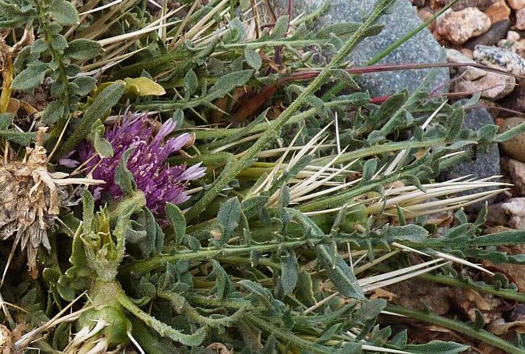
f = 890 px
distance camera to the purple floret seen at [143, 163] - 7.7 in.
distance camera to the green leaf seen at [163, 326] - 6.9 in.
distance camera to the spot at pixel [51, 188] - 6.9 in.
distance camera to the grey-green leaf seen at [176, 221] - 7.4 in.
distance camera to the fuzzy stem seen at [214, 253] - 7.3 in.
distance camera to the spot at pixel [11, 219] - 7.1 in.
